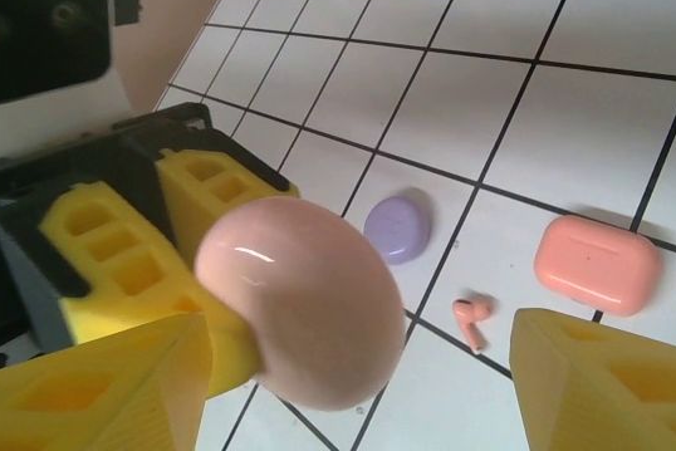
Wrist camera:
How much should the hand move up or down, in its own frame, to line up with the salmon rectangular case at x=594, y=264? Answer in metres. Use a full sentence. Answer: The up/down move of the end effector in its own frame that lines it up with the salmon rectangular case at x=594, y=264 is 0.096 metres down.
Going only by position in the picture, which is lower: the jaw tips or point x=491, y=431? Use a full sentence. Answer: Point x=491, y=431 is lower in the picture.
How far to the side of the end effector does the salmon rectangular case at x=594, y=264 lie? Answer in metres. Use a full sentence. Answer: Measured sideways from the fingers, the position of the salmon rectangular case at x=594, y=264 is 0.127 metres right.
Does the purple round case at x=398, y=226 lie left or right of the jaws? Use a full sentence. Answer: Relative to the gripper, the purple round case at x=398, y=226 is on the right.
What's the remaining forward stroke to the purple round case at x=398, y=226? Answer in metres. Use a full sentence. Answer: The gripper's remaining advance to be level with the purple round case at x=398, y=226 is 0.218 metres.
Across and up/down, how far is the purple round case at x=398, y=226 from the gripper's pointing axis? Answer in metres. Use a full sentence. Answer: To center the purple round case at x=398, y=226 on the tool axis, the gripper moves 0.032 metres right and 0.126 metres down.
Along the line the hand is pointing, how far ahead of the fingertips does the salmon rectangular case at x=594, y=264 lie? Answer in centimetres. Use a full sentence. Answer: Ignoring sideways offset, the salmon rectangular case at x=594, y=264 is ahead of the fingertips along the gripper's pointing direction by 14.0 centimetres.
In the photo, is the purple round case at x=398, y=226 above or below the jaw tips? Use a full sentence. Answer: The purple round case at x=398, y=226 appears above the jaw tips in the photo.
